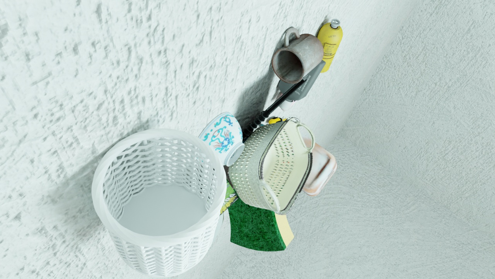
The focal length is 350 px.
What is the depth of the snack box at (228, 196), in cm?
85.6
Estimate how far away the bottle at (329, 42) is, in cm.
104.6
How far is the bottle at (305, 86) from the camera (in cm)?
100.0
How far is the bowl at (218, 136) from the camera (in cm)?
83.4
